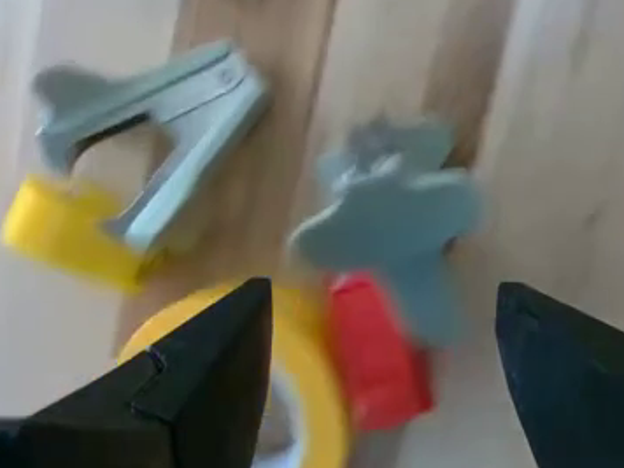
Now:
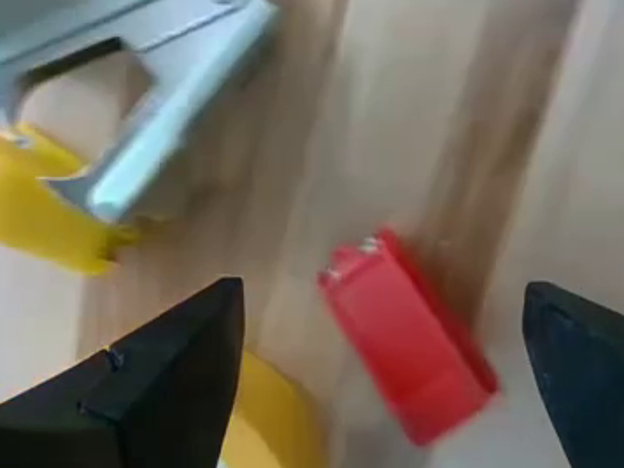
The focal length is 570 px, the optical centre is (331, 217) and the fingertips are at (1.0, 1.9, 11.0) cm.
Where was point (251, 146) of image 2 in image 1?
[250, 187]
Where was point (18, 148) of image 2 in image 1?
[72, 197]
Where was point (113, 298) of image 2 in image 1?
[143, 313]
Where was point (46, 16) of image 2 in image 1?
[95, 99]
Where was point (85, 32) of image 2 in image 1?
[123, 109]
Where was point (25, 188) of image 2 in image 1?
[77, 227]
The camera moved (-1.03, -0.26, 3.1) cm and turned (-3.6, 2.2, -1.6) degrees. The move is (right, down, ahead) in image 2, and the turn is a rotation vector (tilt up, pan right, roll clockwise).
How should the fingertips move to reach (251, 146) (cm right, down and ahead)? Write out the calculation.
Match in image 1: (250, 187)
Lens distortion: small
With the camera's turn undone = (250, 187) rotated by (3.6, -2.2, 1.6) degrees = (228, 148)
Parallax in x = 228 - 251 = -23 px
Pixels from centre = 228 - 331 = -103 px
Depth = (focal length × move right - pixels from centre × move ahead) / parallax = (570 × (-1.03) - (-103) × 3.1) / (-23) = (-587.1 - (-319.3)) / (-23) = -267.8 / (-23) = 11.6 cm
Right of the camera = (x - centre x) × depth / focal length = (251 - 331) × 11.6 / 570 = -1.6 cm
Down from the camera = (y - centre y) × depth / focal length = (146 - 217) × 11.6 / 570 = -1.4 cm
Offset = (right, down, depth) - fingertips = (-1.6, -1.4, 11.6) - (1.0, 1.9, 11.0) = (-2.6, -3.3, 0.6) cm
Would closing now pinch that exact spot? no
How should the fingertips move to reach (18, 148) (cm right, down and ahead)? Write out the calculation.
Match in image 1: (72, 197)
Lens distortion: small
With the camera's turn undone = (72, 197) rotated by (3.6, -2.2, 1.6) degrees = (45, 153)
Parallax in x = 45 - 18 = 27 px
Pixels from centre = 45 - 331 = -286 px
Depth = (focal length × move right - pixels from centre × move ahead) / parallax = (570 × (-1.03) - (-286) × 3.1) / 27 = (-587.1 - (-886.6)) / 27 = 299.5 / 27 = 11.1 cm
Right of the camera = (x - centre x) × depth / focal length = (18 - 331) × 11.1 / 570 = -6.1 cm
Down from the camera = (y - centre y) × depth / focal length = (148 - 217) × 11.1 / 570 = -1.3 cm
Offset = (right, down, depth) - fingertips = (-6.1, -1.3, 11.1) - (1.0, 1.9, 11.0) = (-7.1, -3.2, 0.1) cm
Would closing now pinch that exact spot? no
